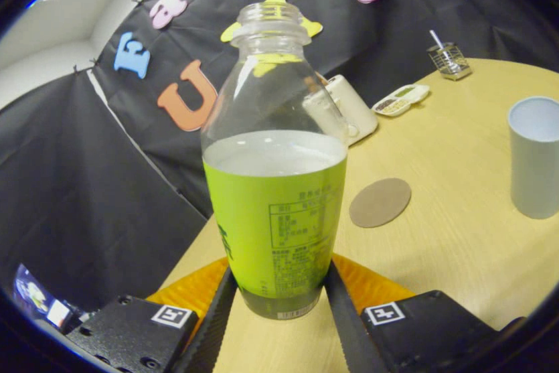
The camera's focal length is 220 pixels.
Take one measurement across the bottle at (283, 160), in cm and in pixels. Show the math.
Physical size ≈ 5.8 cm
Endpoints: (203, 160), (345, 160)
Size in the image = 345 − 203 = 142 px
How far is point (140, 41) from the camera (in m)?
0.718
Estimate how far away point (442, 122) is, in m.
0.328
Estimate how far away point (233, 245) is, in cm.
9.4
